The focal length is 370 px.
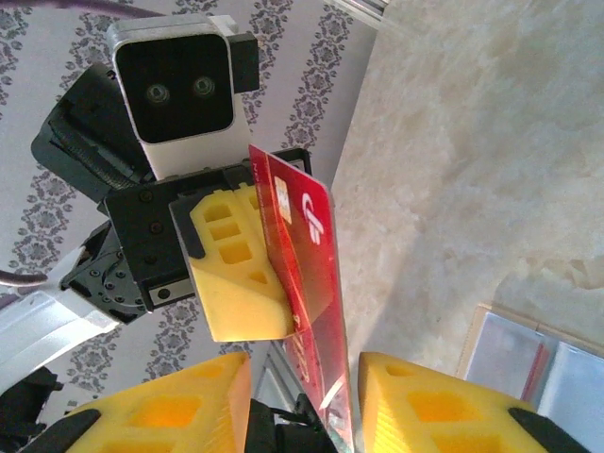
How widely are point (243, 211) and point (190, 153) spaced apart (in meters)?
0.05

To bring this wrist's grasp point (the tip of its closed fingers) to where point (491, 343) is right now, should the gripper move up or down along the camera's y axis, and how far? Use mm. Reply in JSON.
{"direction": "down", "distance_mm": 62}

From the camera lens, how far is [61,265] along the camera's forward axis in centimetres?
28.9

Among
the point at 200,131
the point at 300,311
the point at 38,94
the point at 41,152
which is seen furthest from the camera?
the point at 38,94

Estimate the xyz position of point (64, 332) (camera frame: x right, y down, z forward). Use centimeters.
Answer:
(-18.1, 7.8, 27.9)

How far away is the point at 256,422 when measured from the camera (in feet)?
1.51

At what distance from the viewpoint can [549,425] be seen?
0.06 meters

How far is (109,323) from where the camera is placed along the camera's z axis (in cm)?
27.6

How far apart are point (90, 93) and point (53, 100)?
0.54 metres

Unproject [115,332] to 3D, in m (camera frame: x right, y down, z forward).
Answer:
(-0.360, 0.197, 0.711)

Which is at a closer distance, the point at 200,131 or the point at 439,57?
the point at 200,131

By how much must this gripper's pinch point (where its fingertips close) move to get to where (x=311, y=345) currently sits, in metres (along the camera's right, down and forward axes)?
(0.002, -0.003, 0.012)

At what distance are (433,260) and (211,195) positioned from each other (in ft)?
1.04

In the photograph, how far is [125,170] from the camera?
0.22 metres

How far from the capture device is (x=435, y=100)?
488 mm

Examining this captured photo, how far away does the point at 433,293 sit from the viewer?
396mm

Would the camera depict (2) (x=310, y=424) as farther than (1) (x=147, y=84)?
Yes

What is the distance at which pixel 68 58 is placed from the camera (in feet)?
2.04

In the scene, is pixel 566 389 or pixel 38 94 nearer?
pixel 566 389

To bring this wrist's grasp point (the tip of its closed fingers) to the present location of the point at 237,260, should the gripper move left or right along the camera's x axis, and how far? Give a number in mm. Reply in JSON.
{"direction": "left", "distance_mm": 24}

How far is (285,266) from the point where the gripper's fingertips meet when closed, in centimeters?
2.9

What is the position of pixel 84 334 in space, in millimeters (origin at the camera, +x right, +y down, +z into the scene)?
(-167, 80, 282)

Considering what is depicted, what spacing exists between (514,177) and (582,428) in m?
0.20

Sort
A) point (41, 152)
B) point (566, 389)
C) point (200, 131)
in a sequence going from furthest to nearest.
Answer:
point (566, 389)
point (41, 152)
point (200, 131)

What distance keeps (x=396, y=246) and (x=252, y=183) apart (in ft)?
1.16

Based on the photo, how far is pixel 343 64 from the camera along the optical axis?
79.4 cm
